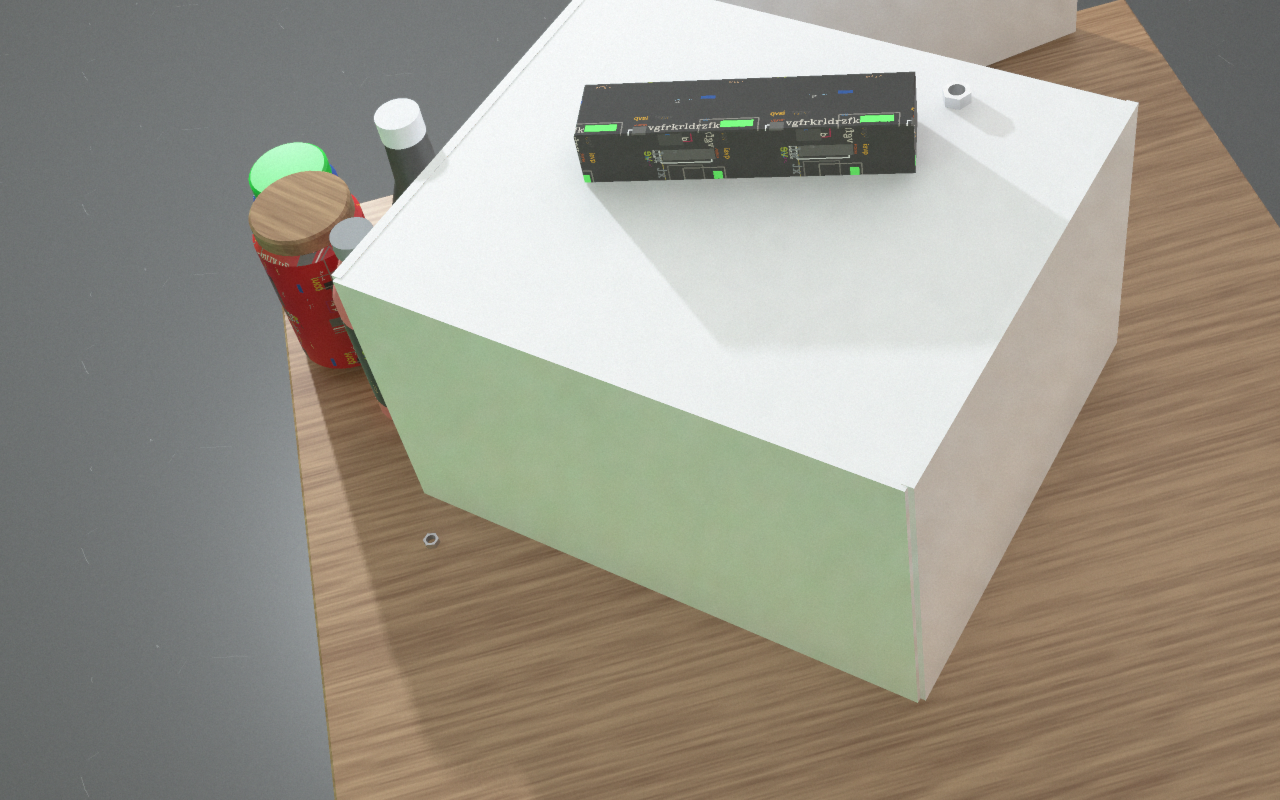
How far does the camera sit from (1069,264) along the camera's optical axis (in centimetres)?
99.0

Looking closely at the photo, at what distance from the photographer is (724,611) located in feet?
3.527

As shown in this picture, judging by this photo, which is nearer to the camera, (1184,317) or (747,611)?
(747,611)

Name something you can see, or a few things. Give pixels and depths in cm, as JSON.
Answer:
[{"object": "box", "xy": [748, 128], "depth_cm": 99.2}, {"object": "nut", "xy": [959, 91], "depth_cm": 103.7}]

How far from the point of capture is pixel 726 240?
0.992m

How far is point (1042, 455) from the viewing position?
1089 mm

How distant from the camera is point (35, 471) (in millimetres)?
2176

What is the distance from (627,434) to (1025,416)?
243 mm

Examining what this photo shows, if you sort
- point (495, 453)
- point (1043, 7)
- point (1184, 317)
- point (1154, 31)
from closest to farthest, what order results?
point (495, 453), point (1184, 317), point (1043, 7), point (1154, 31)

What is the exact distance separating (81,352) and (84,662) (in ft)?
1.660

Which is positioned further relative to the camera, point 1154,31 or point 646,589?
point 1154,31

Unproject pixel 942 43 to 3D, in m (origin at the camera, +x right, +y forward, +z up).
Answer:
(0.239, 1.337, 0.281)

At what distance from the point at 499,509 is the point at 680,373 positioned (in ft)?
0.838

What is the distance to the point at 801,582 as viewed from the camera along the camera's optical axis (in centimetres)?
99.1

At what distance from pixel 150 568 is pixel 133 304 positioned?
46.2cm

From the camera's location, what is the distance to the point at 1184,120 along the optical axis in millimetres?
1302

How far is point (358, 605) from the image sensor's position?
1137 mm

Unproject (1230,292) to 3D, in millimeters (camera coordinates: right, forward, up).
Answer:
(414, 1189, 75)
